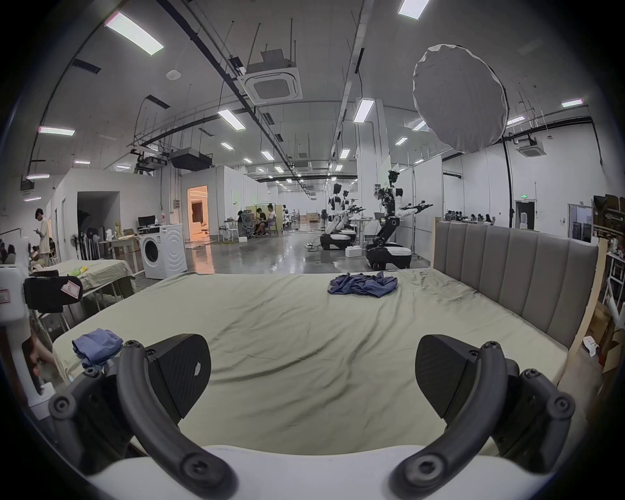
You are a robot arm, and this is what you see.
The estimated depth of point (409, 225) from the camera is 354 centimeters.
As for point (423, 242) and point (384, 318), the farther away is point (423, 242).
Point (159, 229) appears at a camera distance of 215 centimeters.
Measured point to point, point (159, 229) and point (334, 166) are 761 centimeters apart.
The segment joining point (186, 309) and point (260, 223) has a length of 672 centimeters.
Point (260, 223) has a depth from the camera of 710 centimeters.
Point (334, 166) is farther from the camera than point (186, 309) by 733 centimeters.
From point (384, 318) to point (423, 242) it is 297 centimeters.
